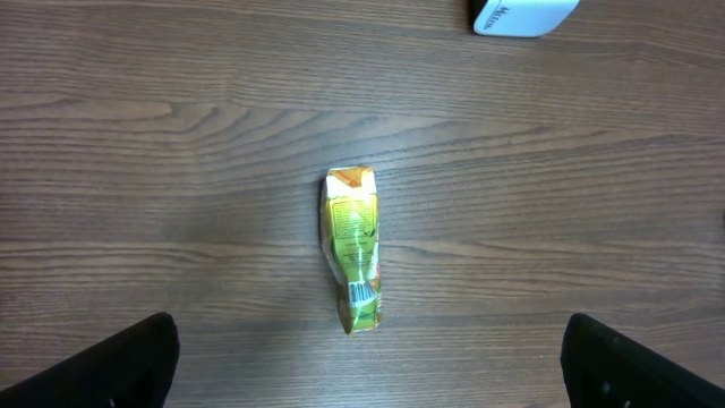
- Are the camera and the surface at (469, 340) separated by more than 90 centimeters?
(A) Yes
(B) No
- B
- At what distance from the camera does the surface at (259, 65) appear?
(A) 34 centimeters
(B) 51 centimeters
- A
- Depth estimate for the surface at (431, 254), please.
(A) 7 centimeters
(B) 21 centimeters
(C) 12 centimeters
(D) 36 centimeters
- D
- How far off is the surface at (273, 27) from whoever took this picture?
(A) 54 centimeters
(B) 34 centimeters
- B
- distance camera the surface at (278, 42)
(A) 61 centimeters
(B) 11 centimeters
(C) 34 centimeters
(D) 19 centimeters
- C
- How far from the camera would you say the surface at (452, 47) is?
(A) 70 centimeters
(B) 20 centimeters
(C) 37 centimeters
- C
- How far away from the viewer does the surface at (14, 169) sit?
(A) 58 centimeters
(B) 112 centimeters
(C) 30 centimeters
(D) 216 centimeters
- C
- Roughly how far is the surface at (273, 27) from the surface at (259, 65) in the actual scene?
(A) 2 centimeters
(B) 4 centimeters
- B
